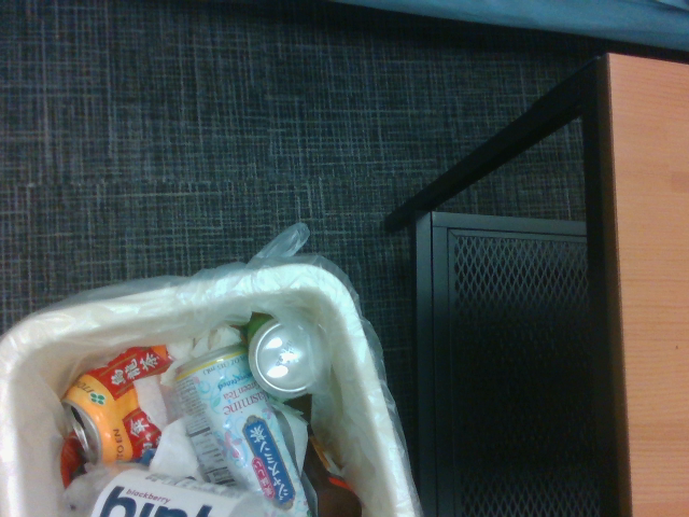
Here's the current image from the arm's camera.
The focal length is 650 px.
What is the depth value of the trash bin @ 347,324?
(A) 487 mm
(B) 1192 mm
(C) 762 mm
(A)
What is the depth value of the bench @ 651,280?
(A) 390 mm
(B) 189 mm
(A)
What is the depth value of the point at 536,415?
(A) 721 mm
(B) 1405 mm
(A)
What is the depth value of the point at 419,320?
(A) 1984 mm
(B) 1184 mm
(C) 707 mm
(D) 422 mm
(C)
